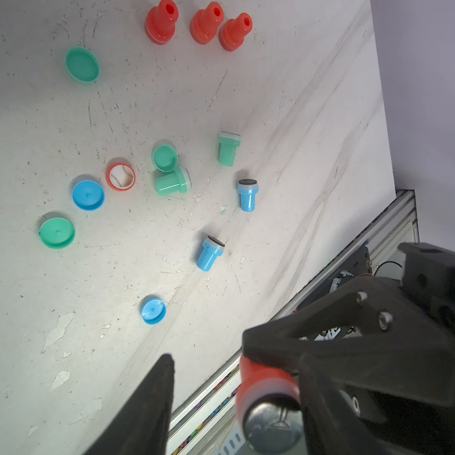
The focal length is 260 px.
Tell me the horizontal and vertical moves to align the end effector with the blue cap at (87, 193).
=> left by 14.2cm; up by 0.4cm
Where is the red-rimmed cap at (120, 173) left-right relative to the gripper fingers, and how far?
=> left by 11.6cm
What is the forward (approach-axis) distance from the jaw tips to the red-rimmed cap at (120, 173)?
=> 18.0cm
Find the distance between the blue cap at (87, 193) and the camera.
=> 23.9cm
